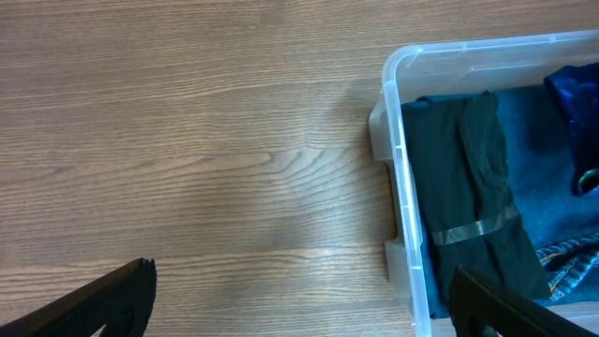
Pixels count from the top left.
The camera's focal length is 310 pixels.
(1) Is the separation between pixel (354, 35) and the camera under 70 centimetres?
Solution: Yes.
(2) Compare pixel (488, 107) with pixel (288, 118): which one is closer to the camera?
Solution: Pixel (488, 107).
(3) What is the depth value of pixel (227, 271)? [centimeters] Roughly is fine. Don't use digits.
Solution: Thirty-eight centimetres.
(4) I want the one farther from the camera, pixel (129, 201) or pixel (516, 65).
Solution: Pixel (129, 201).
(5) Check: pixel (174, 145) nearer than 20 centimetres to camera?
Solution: No.
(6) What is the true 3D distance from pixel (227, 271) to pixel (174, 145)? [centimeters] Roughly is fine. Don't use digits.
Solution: Seventeen centimetres.
